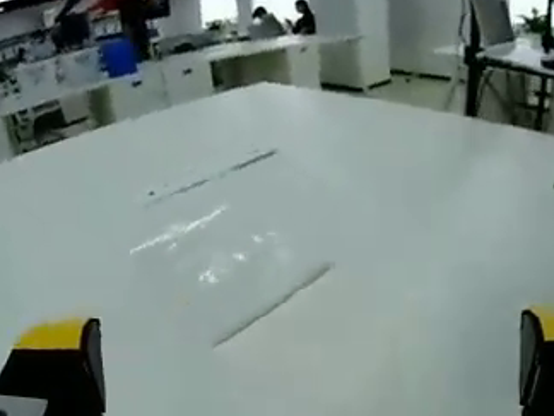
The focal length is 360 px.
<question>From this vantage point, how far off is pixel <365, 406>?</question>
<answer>About 9.4 inches from the camera.</answer>
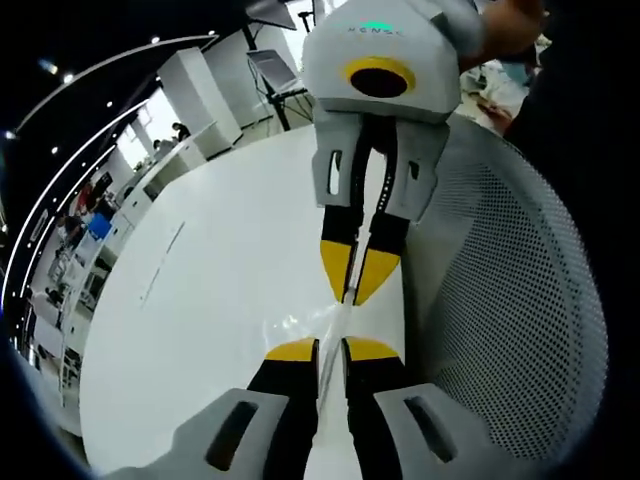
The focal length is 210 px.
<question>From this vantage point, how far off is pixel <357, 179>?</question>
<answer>About 5.1 inches from the camera.</answer>
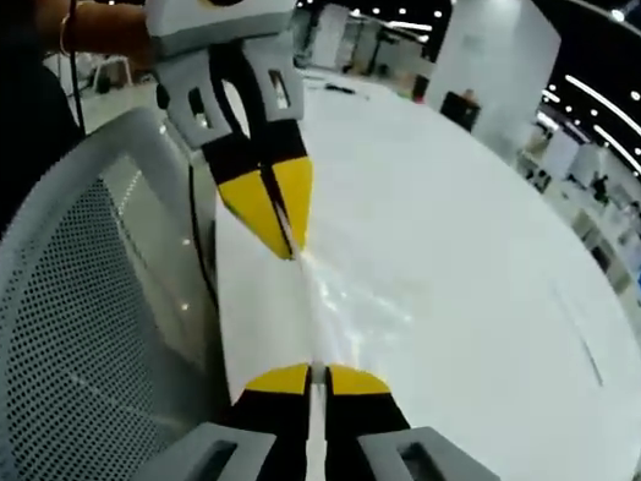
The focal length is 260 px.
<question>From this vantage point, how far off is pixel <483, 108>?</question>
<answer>About 78.6 inches from the camera.</answer>
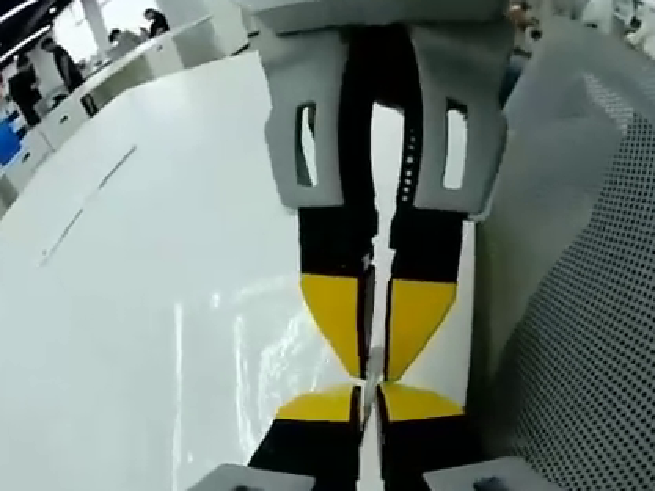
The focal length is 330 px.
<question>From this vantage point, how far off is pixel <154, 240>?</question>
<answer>About 13.4 inches from the camera.</answer>
